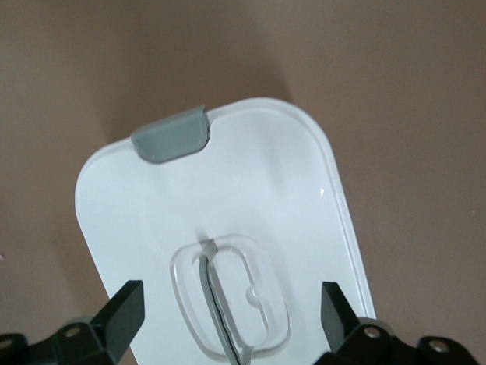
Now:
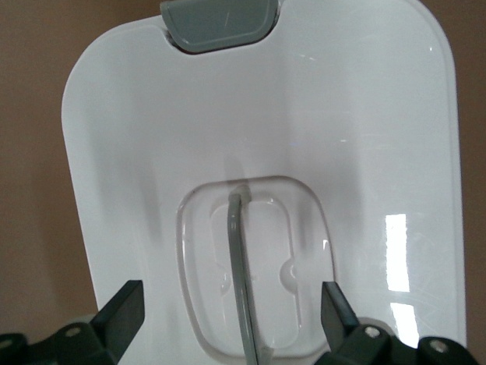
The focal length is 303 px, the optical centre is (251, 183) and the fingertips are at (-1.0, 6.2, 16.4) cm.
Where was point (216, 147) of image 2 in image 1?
[187, 221]
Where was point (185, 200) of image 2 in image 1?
[174, 256]
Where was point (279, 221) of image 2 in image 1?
[238, 262]
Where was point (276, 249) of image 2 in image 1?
[240, 280]
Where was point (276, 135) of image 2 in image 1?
[224, 208]
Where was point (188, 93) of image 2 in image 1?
[161, 188]
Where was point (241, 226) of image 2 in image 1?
[213, 269]
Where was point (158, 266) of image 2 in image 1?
[162, 301]
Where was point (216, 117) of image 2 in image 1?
[182, 201]
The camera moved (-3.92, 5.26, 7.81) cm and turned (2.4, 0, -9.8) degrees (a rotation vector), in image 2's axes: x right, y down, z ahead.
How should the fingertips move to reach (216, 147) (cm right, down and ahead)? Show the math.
Same point in image 1: (187, 221)
Lens distortion: small
With the camera's turn undone = (187, 221) rotated by (-2.4, 0, 9.8) degrees = (180, 222)
Disparity in y = 222 - 147 = 75 px
Pixels from centre = 222 - 183 = 39 px
Depth = (focal length * move down - pixels from centre * move ahead) / disparity = (303 * 5.26 - 39 * 7.81) / 75 = (1593.78 - 304.59) / 75 = 1289.19 / 75 = 17.2 cm
Right of the camera = (x - centre x) * depth / focal length = (216 - 251) * 17.2 / 303 = -2.0 cm
Down from the camera = (y - centre y) * depth / focal length = (147 - 183) * 17.2 / 303 = -2.0 cm
Offset = (right, down, depth) - fingertips = (-2.0, -2.0, 17.2) - (-1.0, 6.2, 16.4) = (-1.0, -8.2, 0.8) cm
Is that point where the fingertips would close? no
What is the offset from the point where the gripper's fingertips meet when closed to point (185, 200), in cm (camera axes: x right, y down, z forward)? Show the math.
Same point in image 1: (174, 256)
Lens distortion: small
With the camera's turn undone = (174, 256) rotated by (-2.4, 0, 9.8) degrees = (161, 255)
Disparity in y = 255 - 200 = 55 px
Pixels from centre = 255 - 183 = 72 px
Depth = (focal length * move down - pixels from centre * move ahead) / disparity = (303 * 5.26 - 72 * 7.81) / 55 = (1593.78 - 562.32) / 55 = 1031.46 / 55 = 18.8 cm
Right of the camera = (x - centre x) * depth / focal length = (185 - 251) * 18.8 / 303 = -4.1 cm
Down from the camera = (y - centre y) * depth / focal length = (200 - 183) * 18.8 / 303 = 1.1 cm
Offset = (right, down, depth) - fingertips = (-4.1, 1.1, 18.8) - (-1.0, 6.2, 16.4) = (-3.1, -5.1, 2.4) cm
Is that point where the fingertips would close? no
